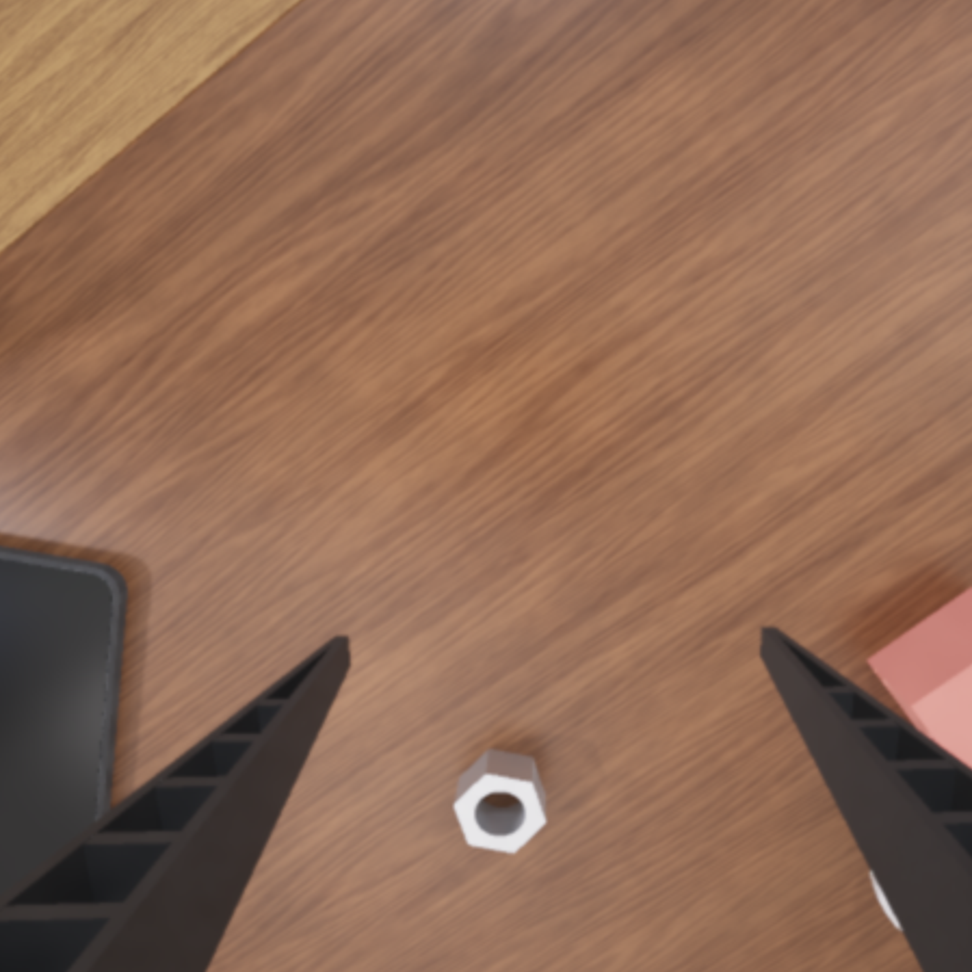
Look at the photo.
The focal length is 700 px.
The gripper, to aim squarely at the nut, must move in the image down.
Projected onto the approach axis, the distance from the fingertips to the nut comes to 11 centimetres.
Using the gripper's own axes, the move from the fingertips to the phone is 21 centimetres to the left, 8 centimetres down and 11 centimetres forward.
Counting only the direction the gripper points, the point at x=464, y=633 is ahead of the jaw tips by 12 centimetres.
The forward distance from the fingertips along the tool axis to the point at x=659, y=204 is 12 centimetres.
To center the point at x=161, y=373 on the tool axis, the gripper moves 14 centimetres to the left and 5 centimetres up.
